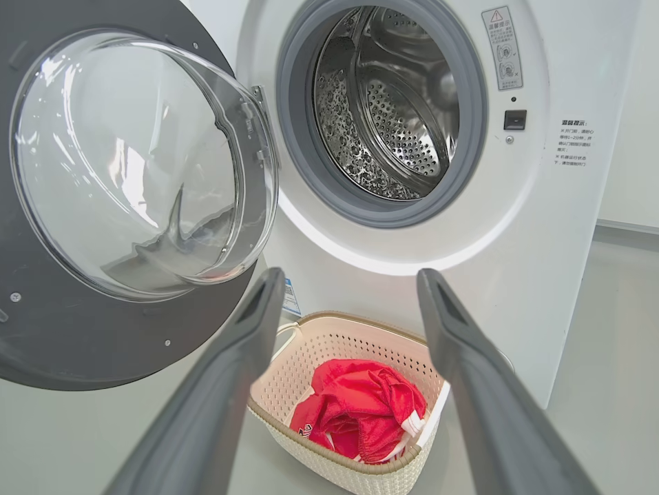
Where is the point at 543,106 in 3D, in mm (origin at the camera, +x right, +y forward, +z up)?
(213, 330, 141)

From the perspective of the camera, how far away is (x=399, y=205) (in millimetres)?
524

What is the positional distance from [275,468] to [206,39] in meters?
0.630

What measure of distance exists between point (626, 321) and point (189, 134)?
86.8 cm

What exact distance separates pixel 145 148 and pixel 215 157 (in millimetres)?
81

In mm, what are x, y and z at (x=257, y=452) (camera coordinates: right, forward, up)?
(-123, 572, -348)

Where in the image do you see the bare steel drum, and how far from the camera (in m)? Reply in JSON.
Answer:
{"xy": [393, 110], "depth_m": 0.576}

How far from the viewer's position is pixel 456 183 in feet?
1.408

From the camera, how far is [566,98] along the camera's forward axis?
30.8 centimetres

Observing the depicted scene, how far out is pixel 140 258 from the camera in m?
0.328

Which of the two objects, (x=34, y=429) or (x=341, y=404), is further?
(x=34, y=429)

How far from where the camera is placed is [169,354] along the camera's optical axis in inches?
15.73

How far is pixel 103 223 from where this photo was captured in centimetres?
29.9

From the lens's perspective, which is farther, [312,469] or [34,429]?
[34,429]

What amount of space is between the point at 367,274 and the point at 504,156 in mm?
295

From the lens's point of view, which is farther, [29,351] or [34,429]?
[34,429]

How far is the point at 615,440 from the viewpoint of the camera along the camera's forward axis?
48.7 cm

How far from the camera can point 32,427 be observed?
68.0 cm
